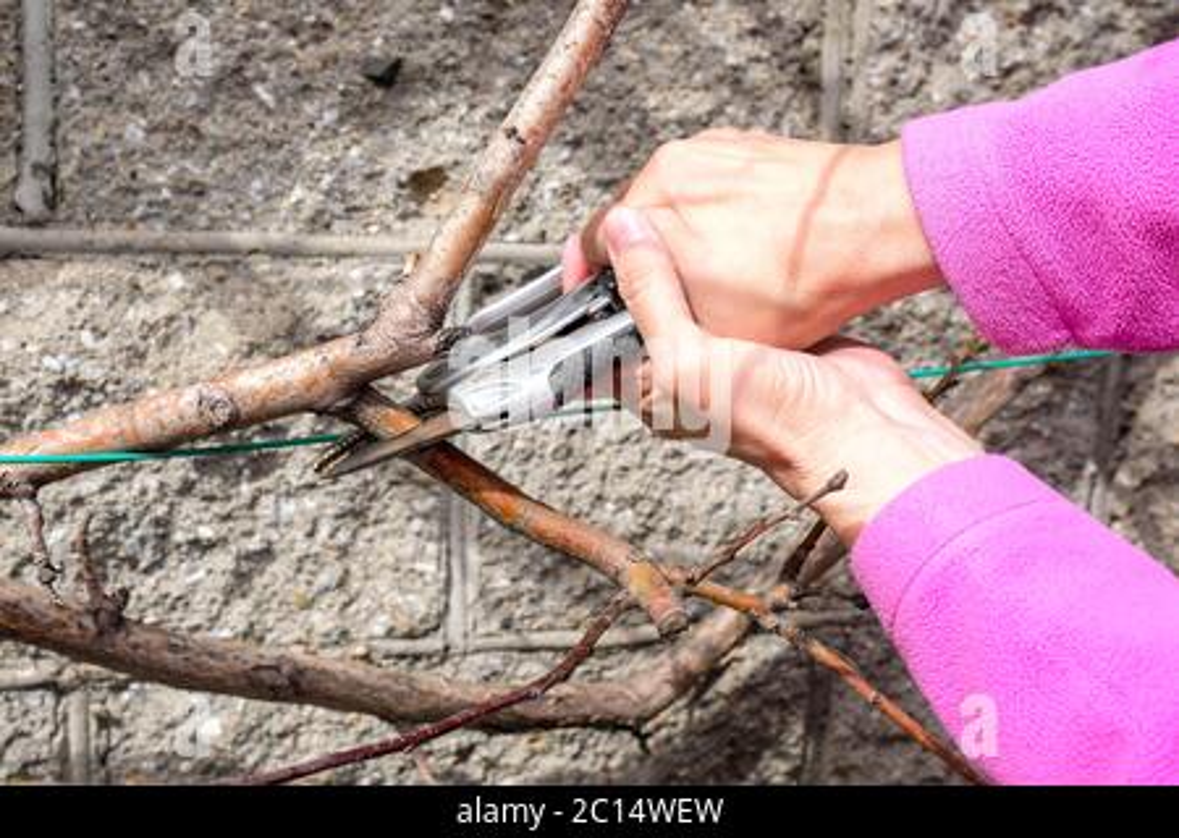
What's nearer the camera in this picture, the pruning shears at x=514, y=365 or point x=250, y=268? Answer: the pruning shears at x=514, y=365
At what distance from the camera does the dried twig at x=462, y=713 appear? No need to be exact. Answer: Maybe 86cm.
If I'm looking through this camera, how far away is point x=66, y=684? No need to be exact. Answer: 100cm or so.
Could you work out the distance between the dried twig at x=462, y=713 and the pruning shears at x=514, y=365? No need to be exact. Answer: Close to 14cm.
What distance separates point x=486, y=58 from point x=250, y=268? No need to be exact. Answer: Estimated: 13cm.
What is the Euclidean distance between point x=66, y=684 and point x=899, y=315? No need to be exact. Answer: It's about 41cm.
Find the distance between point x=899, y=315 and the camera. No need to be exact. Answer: 105cm or so.
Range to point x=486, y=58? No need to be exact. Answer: It's roughly 98cm from the lens.
